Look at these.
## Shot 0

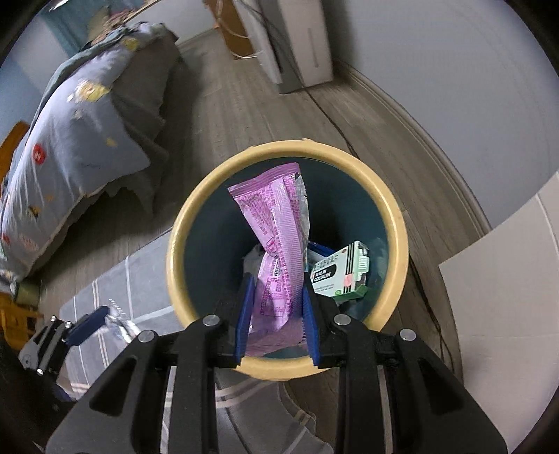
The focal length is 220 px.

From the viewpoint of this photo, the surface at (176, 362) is 0.061 metres away.
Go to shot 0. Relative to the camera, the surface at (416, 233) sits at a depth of 0.416 metres.
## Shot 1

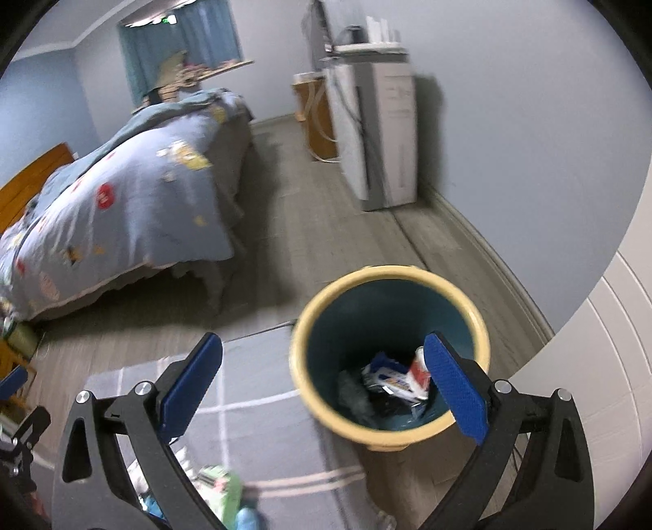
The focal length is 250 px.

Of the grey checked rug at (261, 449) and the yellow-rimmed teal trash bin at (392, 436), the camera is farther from the grey checked rug.
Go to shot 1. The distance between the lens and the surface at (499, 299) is 0.579 metres.
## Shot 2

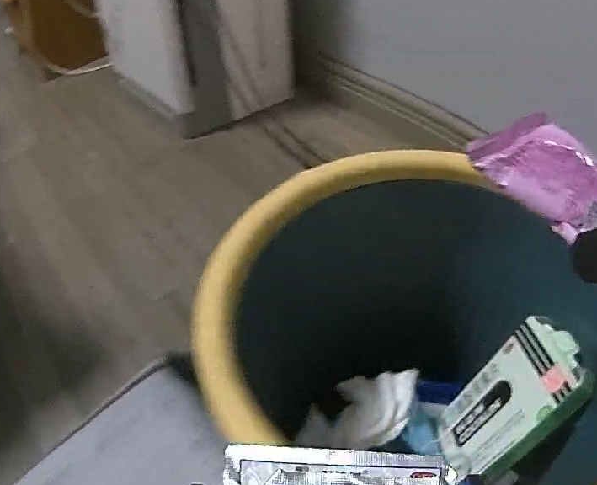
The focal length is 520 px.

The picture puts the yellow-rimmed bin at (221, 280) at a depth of 0.265 metres.
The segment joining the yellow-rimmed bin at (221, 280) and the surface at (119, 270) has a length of 0.455 metres.
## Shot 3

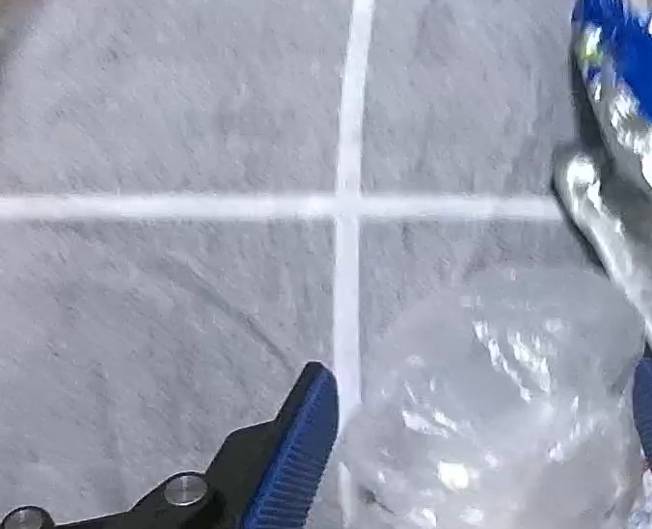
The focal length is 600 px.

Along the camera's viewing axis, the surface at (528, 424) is 0.125 metres out.
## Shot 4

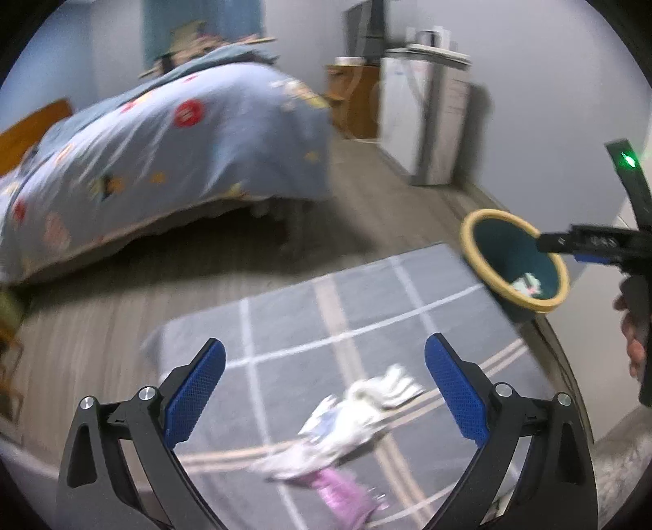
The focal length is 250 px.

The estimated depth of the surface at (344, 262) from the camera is 0.731 metres.
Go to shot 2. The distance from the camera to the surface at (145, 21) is 0.828 metres.
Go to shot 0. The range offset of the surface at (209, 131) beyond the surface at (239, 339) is 0.667 metres.
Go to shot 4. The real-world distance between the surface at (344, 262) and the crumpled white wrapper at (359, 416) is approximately 0.531 metres.
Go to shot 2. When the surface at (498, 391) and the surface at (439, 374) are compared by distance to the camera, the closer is the surface at (498, 391).
